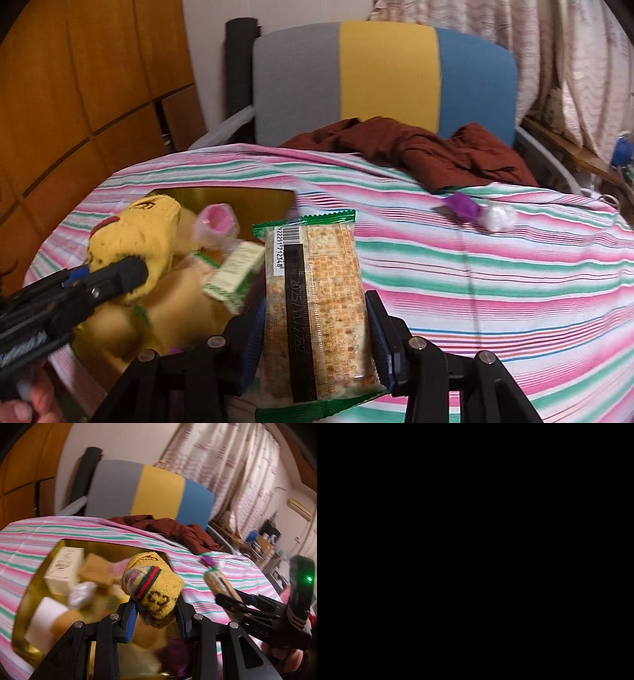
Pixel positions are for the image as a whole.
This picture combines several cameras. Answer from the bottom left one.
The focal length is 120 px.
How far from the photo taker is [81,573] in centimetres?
20.1

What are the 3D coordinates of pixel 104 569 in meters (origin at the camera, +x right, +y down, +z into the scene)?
(-0.102, 0.018, 0.228)

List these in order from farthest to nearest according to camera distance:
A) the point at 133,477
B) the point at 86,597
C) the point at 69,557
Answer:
1. the point at 133,477
2. the point at 69,557
3. the point at 86,597

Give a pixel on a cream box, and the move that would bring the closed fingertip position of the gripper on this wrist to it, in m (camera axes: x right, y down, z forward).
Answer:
[63, 569], offset (-0.162, -0.020, 0.039)

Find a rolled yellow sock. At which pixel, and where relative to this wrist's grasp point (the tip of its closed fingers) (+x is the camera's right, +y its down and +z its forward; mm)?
(158,591), offset (2, -12, -40)

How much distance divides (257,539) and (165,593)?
2641mm

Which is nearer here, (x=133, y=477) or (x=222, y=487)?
(x=133, y=477)

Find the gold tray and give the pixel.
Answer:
[31,587]

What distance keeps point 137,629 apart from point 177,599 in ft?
0.437

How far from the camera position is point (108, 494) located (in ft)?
2.565

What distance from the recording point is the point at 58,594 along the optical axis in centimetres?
17.0

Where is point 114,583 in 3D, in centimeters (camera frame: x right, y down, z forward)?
(-8.3, 4.4, 23.0)

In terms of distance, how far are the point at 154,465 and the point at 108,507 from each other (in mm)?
628

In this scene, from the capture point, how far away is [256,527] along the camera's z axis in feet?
5.433

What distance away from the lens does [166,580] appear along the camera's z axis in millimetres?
98

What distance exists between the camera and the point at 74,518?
0.404m

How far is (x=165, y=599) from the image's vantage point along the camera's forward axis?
0.090 meters

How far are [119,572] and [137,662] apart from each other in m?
0.169

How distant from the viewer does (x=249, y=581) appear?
485mm

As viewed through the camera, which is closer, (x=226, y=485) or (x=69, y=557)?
(x=69, y=557)
